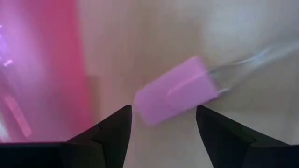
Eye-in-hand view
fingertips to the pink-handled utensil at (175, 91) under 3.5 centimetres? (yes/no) Yes
